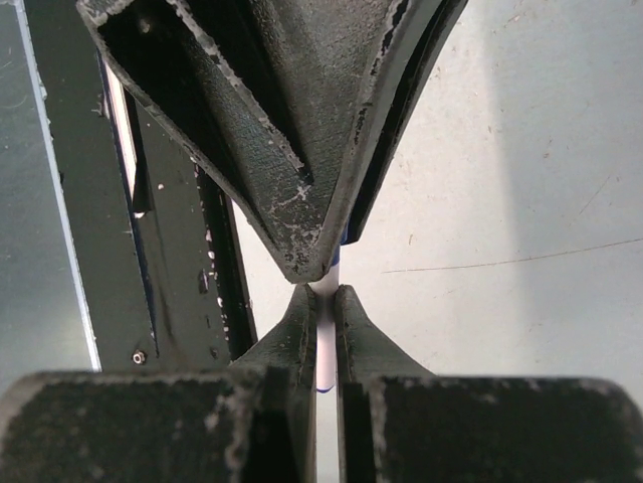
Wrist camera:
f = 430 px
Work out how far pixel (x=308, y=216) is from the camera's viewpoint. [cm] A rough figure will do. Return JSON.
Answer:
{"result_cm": 10}
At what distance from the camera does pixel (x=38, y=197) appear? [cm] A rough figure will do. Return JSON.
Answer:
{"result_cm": 34}
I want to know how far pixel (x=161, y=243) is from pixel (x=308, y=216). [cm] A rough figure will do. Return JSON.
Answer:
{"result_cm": 24}
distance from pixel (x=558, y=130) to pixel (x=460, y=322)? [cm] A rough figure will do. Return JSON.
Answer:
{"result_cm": 12}
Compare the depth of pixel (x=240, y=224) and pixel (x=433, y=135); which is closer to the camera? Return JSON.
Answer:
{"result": "pixel (x=433, y=135)"}
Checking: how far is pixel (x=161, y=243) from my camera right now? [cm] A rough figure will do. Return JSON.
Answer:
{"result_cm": 31}
